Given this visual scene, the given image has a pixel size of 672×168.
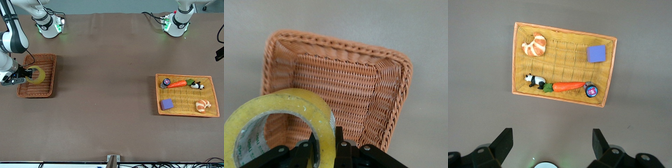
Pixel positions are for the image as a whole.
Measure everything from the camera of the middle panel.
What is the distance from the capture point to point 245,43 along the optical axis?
271 millimetres

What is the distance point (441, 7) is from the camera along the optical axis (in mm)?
253

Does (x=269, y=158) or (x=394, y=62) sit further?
(x=394, y=62)

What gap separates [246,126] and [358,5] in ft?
0.855

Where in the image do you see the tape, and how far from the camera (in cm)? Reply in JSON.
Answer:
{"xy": [290, 108], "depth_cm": 12.0}

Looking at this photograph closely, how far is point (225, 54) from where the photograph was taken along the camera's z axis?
276 millimetres

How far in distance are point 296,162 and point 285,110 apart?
4.8cm

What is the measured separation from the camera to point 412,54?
0.894ft

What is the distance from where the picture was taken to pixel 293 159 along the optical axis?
0.091 m

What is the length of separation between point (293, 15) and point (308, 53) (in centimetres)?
7.8

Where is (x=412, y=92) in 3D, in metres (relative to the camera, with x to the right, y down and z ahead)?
(0.162, 0.017, 0.289)

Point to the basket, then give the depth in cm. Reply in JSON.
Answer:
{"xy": [364, 87], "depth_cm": 28.3}

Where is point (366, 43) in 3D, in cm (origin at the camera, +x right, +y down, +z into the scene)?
(5.9, -8.2, 26.9)

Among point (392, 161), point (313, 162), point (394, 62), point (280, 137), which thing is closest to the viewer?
point (392, 161)

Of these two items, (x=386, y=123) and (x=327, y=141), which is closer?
(x=327, y=141)

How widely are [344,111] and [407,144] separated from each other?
0.171 m

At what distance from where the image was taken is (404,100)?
228 millimetres

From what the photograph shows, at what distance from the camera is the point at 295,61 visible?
0.901 feet

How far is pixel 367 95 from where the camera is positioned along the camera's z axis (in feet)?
0.941
